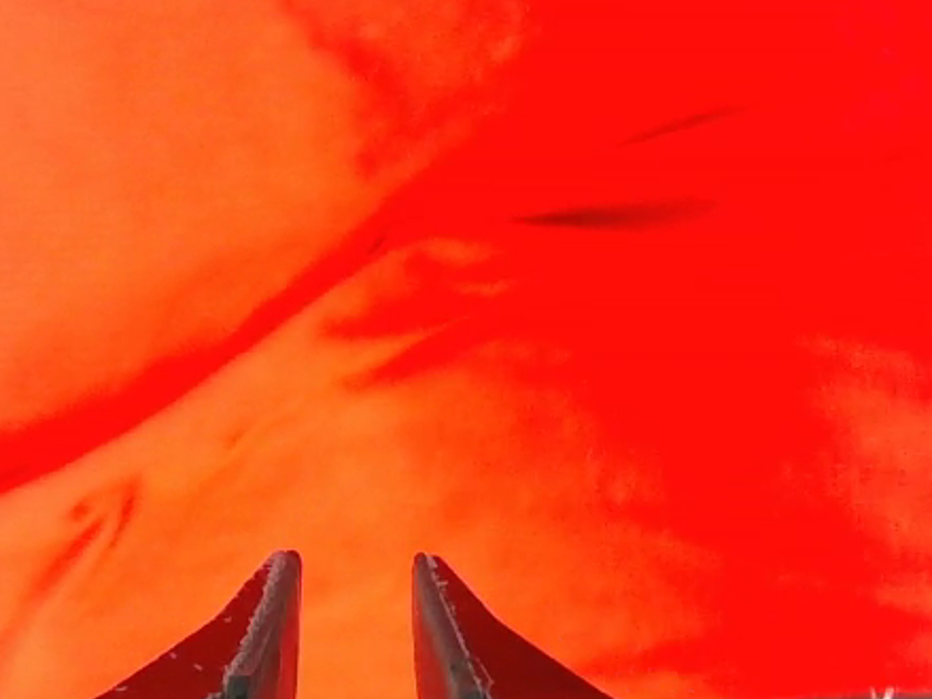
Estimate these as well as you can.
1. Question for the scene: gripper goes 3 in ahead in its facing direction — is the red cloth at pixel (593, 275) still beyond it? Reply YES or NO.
YES
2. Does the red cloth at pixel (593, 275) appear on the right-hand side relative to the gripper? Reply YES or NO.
YES
